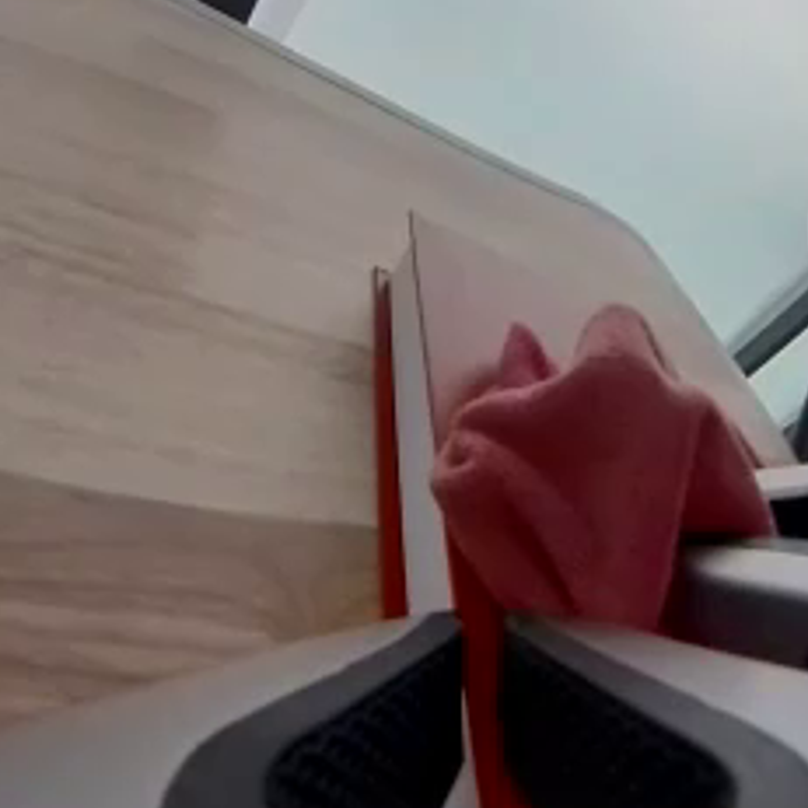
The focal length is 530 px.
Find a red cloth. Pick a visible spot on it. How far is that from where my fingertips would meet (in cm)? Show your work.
Where the fingertips would meet: at (509, 596), depth: about 11.0 cm
Red cloth: at (571, 477), depth: about 10.5 cm
Ahead = object depth - fingertip depth = 10.5 - 11.0 = -0.5 cm
Right of the fingertips: about 1.2 cm
Down from the fingertips: about -2.8 cm
Straight-line distance = sqrt(ahead^2 + right^2 + down^2) = sqrt((-0.5)^2 + 1.2^2 + (-2.8)^2) = 3.1 cm
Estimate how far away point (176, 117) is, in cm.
23.8
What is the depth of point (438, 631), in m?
0.10
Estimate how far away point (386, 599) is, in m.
0.14
